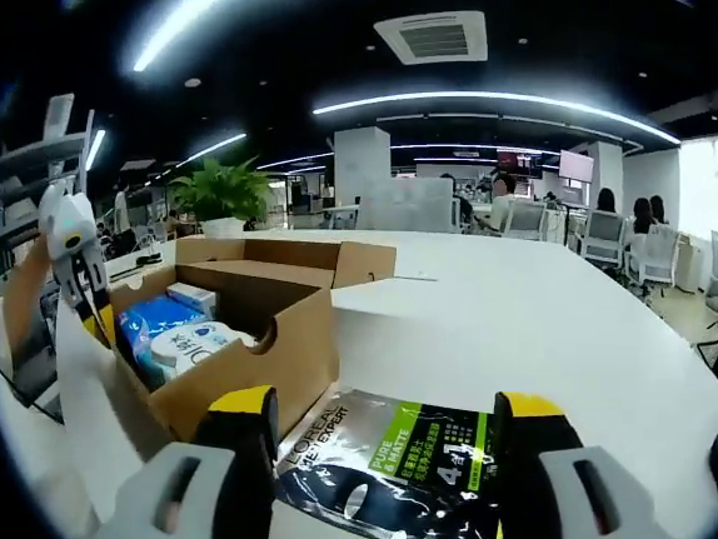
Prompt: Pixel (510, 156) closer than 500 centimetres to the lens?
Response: Yes

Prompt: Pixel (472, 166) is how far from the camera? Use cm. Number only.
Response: 480.7

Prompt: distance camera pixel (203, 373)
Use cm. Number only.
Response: 11.0

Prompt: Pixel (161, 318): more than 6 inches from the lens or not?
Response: Yes

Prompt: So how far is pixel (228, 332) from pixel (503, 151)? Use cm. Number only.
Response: 355.2

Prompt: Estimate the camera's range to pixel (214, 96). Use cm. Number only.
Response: 275.1

